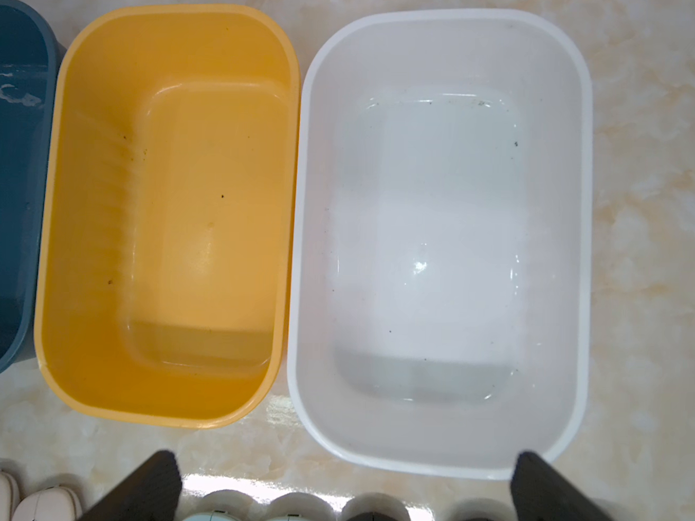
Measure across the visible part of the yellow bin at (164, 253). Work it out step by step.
Real size ≈ 24.3 cm
Edge pixels: (151, 423), (186, 5)
Apparent size = √((186 − 151)² + (423 − 5)²) = 419 px
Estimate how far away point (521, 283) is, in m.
0.25
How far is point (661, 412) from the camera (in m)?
0.24
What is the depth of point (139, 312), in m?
0.28
